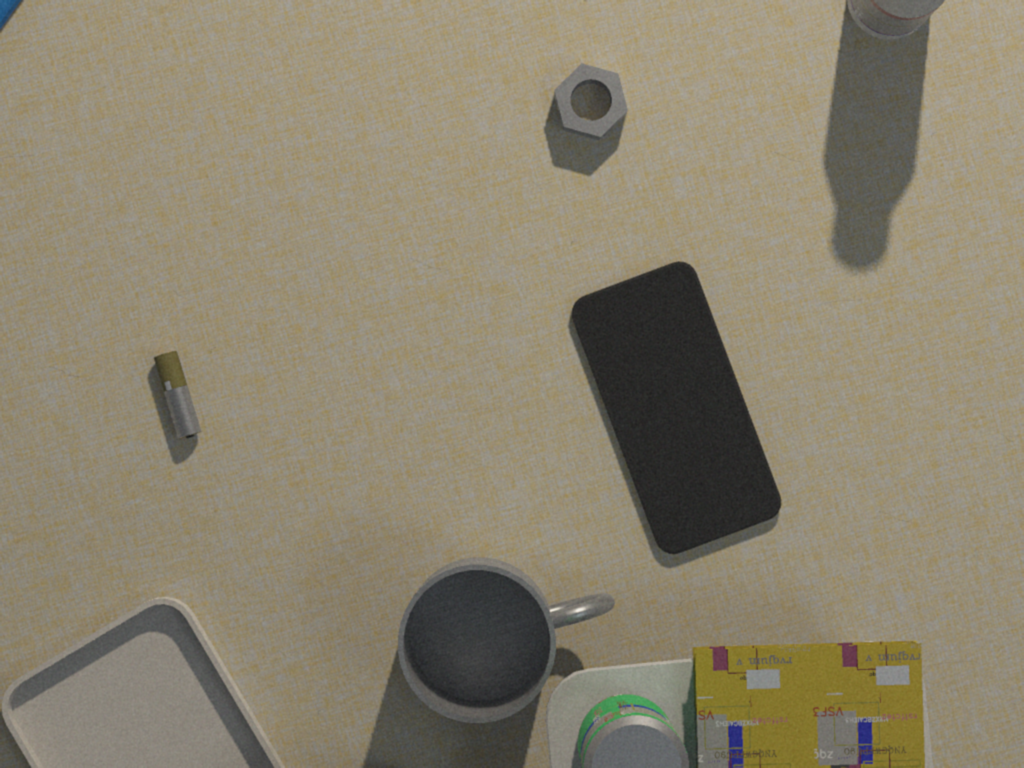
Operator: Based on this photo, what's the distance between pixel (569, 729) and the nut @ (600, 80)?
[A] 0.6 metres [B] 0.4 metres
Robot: [B]
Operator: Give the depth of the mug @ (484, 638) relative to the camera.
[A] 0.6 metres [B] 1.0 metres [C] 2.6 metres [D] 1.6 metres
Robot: [D]
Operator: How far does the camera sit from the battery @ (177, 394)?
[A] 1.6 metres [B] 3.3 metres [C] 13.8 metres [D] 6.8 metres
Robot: [A]
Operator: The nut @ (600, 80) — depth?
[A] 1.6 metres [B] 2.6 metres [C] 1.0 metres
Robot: [A]
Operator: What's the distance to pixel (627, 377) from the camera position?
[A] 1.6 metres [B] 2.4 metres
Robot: [A]
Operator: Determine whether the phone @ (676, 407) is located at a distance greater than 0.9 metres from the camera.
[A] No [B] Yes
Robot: [B]
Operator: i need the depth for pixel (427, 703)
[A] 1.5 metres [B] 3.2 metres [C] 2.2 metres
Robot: [A]
